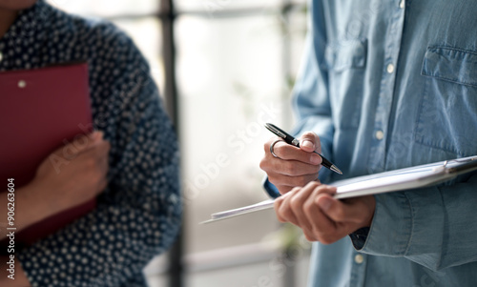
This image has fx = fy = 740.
Query: In this image, is the black pen at 297,144 narrower than 2 cm?
A. Yes
B. No
Result: A
Query: Estimate the physical length of the denim shirt pocket at 346,80 from the picture.
A. 63.2 cm
B. 135.0 cm
C. 29.5 cm
D. 13.8 cm
Result: D
Query: What is the direct line distance between the denim shirt pocket at 346,80 and the denim shirt cuff at 388,226?
A. 89.6 cm
B. 29.9 cm
C. 155.3 cm
D. 51.7 cm
Result: B
Query: camera to the denim shirt cuff at 388,226 distance pls
A. 92.8 cm
B. 197.0 cm
C. 43.7 cm
Result: A
